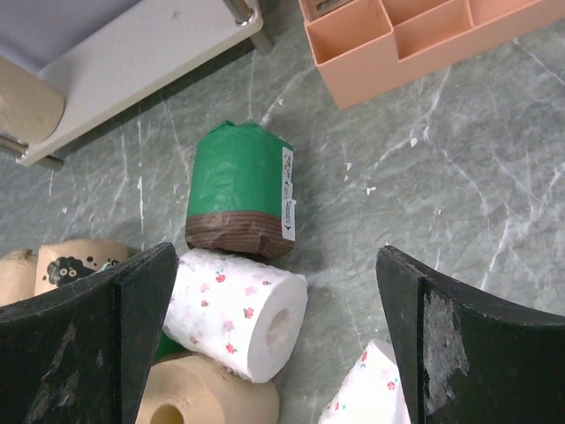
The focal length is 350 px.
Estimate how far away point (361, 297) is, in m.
0.368
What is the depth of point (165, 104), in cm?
58.8
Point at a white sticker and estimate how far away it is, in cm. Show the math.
Location: (289, 231)
Opposite edges: (288, 199), (288, 239)
Apparent span = 239 - 199 = 40 px
True span: about 4.4 cm
Distance from the camera = focal length * true span / apparent span = 350 * 4.4 / 40 = 38.5 cm
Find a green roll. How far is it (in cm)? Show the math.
Location: (240, 211)
Opposite edges: (237, 251), (255, 123)
Apparent span = sqrt((255 - 237)^2 + (251 - 123)^2) = 129 px
True span: about 13.8 cm
Distance from the camera = focal length * true span / apparent span = 350 * 13.8 / 129 = 37.4 cm
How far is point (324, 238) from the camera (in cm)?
40.4
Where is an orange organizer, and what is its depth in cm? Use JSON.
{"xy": [373, 46], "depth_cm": 35.5}
